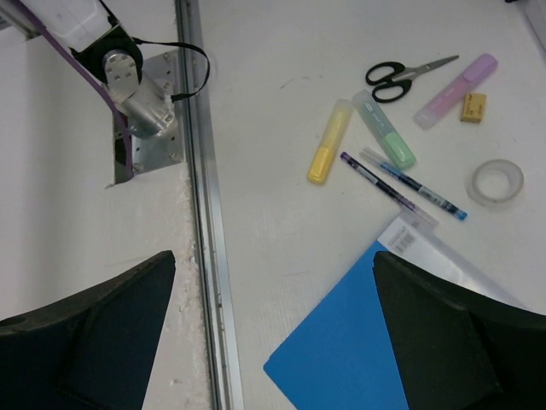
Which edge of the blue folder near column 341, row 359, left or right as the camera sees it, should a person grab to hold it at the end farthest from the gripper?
right
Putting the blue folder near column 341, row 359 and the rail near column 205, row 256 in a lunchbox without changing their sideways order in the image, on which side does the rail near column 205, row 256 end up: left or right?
left
